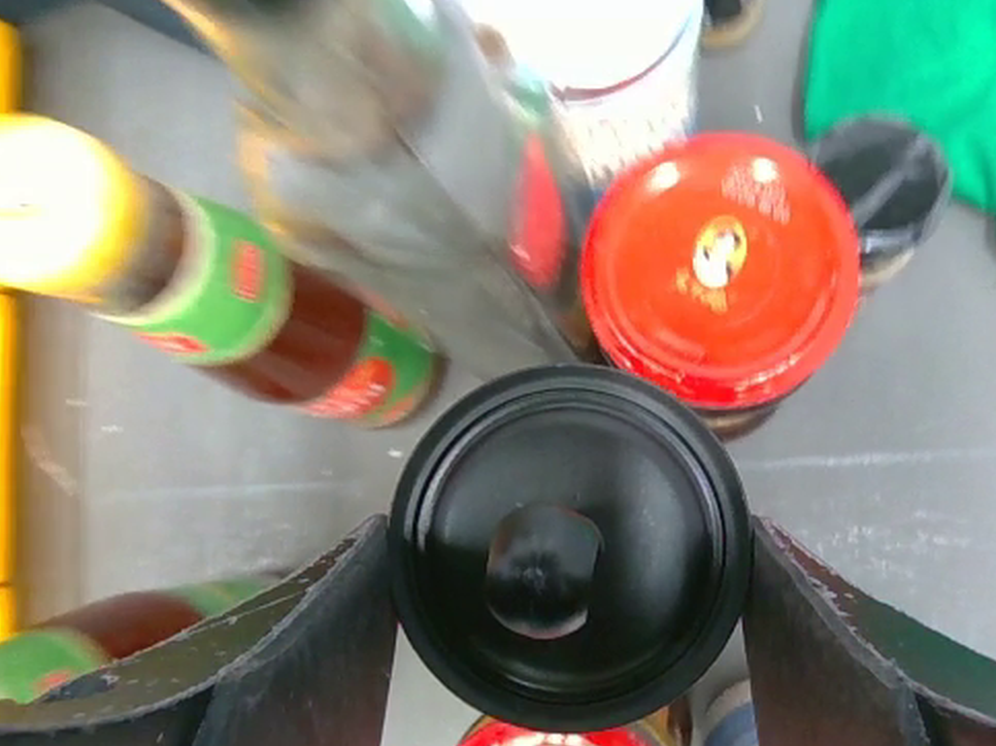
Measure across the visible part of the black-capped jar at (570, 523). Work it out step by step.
Actual size ≈ 6.1 cm
Opposite edges: (570, 365), (570, 730)
Apparent size = 730 − 365 = 365 px
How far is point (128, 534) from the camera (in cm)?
34.5
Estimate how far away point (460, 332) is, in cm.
21.8
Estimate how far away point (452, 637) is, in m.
0.134
